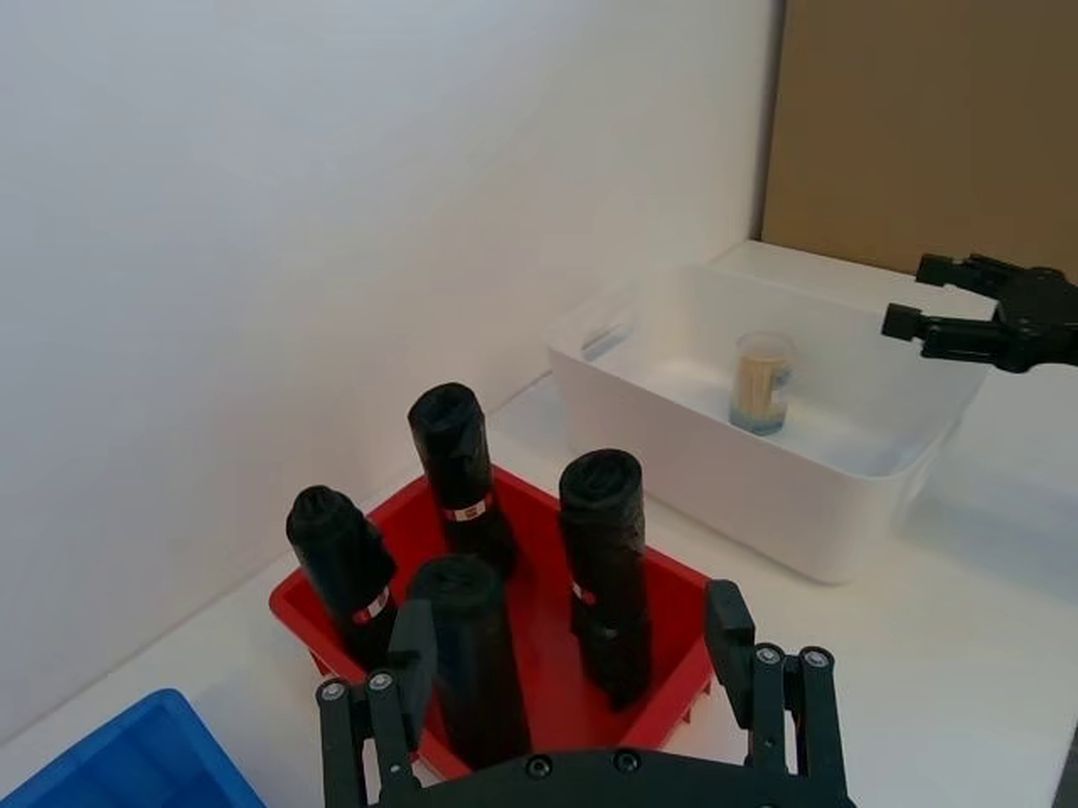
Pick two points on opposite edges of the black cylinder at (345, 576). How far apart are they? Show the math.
Real size ≈ 4.2 cm
Opposite edges: (317, 591), (388, 554)
Size in the image = √((388 - 317)² + (591 - 554)²) = 80 px
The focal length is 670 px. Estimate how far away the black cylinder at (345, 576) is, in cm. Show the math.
Depth = focal length × real size / size in the image = 670 × 4.2 / 80 = 35.2 cm
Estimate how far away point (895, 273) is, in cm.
84.8
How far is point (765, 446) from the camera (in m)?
0.424
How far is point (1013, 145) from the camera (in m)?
0.710
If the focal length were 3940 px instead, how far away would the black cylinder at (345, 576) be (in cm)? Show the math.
Depth = focal length × real size / size in the image = 3940 × 4.2 / 80 = 206.8 cm
